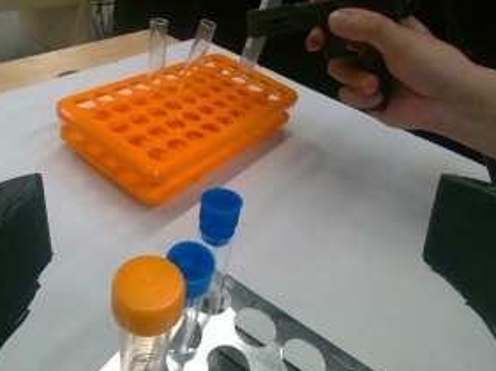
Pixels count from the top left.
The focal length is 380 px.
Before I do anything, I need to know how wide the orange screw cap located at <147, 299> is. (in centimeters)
2.0 centimetres
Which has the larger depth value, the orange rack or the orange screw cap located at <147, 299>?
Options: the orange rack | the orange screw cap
the orange rack
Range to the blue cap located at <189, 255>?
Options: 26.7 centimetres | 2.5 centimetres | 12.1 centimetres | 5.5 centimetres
12.1 centimetres
